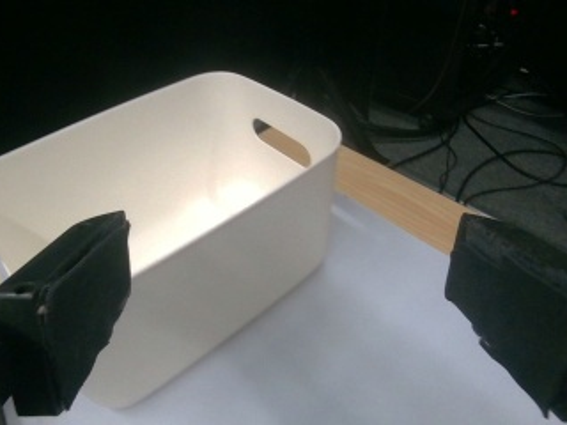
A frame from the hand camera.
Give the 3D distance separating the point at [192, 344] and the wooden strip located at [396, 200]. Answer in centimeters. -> 30.5
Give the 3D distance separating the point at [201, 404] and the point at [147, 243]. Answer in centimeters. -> 18.2
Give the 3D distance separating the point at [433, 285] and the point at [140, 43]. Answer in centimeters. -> 114.3
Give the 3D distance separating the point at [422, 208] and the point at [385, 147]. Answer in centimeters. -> 119.0
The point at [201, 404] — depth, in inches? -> 11.4
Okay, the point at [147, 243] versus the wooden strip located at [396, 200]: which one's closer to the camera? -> point at [147, 243]
